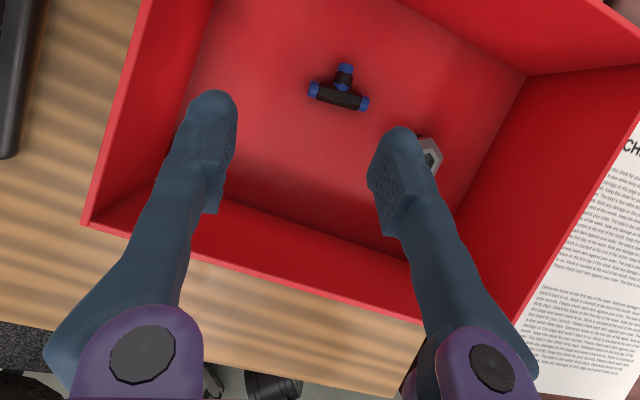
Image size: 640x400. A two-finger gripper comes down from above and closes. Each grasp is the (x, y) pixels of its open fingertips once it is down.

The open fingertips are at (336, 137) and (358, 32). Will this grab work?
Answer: Yes

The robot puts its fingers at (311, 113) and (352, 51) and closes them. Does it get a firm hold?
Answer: Yes

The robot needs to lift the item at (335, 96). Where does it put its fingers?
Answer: [[331, 119], [349, 49]]

